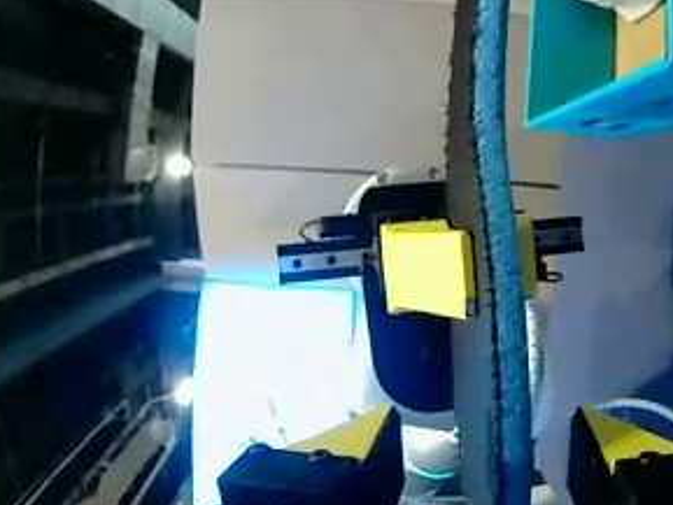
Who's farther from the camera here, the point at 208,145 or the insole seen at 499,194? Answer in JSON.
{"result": "point at 208,145"}
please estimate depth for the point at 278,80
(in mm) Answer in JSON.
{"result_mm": 1783}
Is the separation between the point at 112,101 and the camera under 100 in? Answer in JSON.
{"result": false}
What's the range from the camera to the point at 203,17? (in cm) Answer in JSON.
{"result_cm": 171.8}
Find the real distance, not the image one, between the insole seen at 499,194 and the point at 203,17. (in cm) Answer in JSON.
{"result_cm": 194.6}
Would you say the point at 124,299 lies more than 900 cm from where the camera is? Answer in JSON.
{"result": false}
